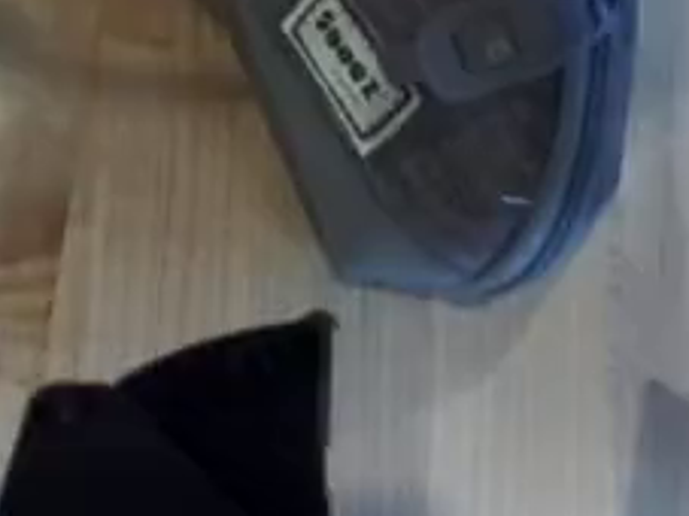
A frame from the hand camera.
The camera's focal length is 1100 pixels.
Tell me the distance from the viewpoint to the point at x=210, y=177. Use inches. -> 10.8 inches
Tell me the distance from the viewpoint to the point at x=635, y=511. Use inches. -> 10.8 inches
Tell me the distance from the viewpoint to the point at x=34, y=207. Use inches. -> 10.4 inches
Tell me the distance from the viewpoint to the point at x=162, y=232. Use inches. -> 10.6 inches
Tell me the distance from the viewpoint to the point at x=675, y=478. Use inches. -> 11.0 inches
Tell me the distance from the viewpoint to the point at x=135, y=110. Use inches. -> 10.8 inches
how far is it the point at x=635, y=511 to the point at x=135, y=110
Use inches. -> 6.3 inches
